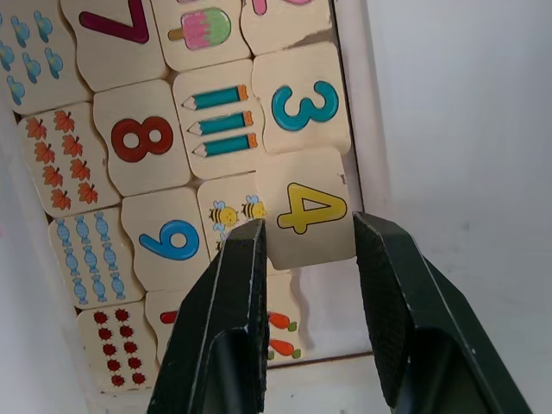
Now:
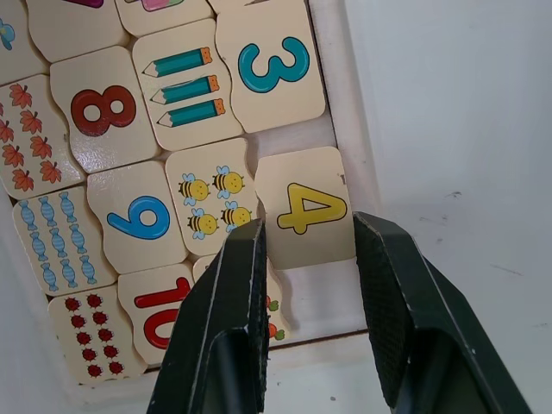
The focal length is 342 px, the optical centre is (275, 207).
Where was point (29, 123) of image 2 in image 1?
[71, 147]
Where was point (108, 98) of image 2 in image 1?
[147, 128]
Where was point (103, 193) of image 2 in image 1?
[136, 215]
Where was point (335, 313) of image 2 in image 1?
[349, 334]
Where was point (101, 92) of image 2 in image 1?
[141, 122]
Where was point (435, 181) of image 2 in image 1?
[448, 217]
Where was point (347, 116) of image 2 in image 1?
[370, 154]
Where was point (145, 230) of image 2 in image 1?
[175, 252]
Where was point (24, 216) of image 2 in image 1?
[60, 233]
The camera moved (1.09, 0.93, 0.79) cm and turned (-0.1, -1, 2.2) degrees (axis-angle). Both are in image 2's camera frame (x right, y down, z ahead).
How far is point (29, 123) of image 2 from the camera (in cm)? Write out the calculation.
In image 1: (71, 147)
Lens distortion: small
With the camera's turn undone = (71, 147) rotated by (0.1, 1, -2.2) degrees = (77, 155)
Parallax in x = 77 - 29 = 48 px
Pixels from centre = 77 - 275 = -198 px
Depth = (focal length * move right - pixels from centre * move ahead) / parallax = (342 * 1.09 - (-198) * 0.79) / 48 = (372.78 - (-156.42)) / 48 = 529.2 / 48 = 11.0 cm
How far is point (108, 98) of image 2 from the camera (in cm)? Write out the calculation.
In image 1: (147, 128)
Lens distortion: small
With the camera's turn undone = (147, 128) rotated by (0.1, 1, -2.2) degrees = (151, 133)
Parallax in x = 151 - 108 = 43 px
Pixels from centre = 151 - 275 = -124 px
Depth = (focal length * move right - pixels from centre * move ahead) / parallax = (342 * 1.09 - (-124) * 0.79) / 43 = (372.78 - (-97.96)) / 43 = 470.74 / 43 = 10.9 cm
